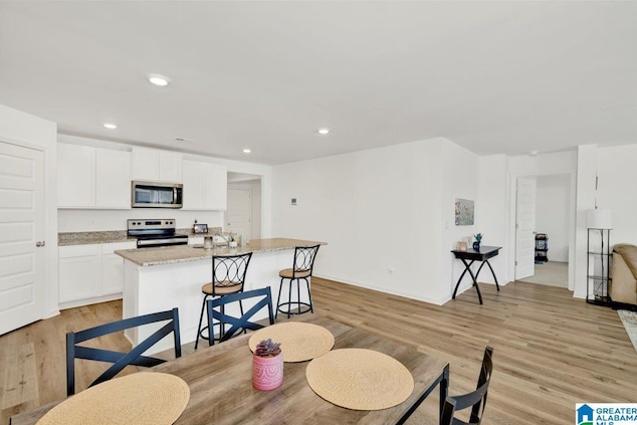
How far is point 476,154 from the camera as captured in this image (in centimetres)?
558

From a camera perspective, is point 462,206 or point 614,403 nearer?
point 614,403

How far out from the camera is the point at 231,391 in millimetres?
1117

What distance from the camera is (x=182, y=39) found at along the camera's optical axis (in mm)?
1927

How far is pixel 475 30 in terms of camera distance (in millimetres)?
1808

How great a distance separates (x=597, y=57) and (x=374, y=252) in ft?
12.1

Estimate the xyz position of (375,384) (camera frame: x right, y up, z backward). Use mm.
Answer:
(229, -694, -1184)

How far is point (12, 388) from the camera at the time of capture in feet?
7.52

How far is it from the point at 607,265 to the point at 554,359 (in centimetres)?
306

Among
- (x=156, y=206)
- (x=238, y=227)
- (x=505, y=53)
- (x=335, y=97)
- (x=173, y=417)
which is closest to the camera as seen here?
(x=173, y=417)

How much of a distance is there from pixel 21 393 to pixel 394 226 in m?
4.56

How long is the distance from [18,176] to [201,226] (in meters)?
2.78

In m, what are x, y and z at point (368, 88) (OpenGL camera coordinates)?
(0.45, 1.11, -2.65)

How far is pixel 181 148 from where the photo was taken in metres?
5.22

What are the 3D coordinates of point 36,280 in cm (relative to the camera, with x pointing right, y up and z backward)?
(-345, -84, -360)

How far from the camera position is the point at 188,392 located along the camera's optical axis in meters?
1.10

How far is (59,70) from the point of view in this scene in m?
2.39

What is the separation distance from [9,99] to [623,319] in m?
7.68

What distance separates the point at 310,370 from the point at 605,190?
601 centimetres

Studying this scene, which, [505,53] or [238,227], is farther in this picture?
[238,227]

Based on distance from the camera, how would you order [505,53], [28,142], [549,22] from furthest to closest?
[28,142] > [505,53] > [549,22]

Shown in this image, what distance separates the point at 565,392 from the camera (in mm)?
2301

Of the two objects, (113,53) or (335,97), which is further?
(335,97)
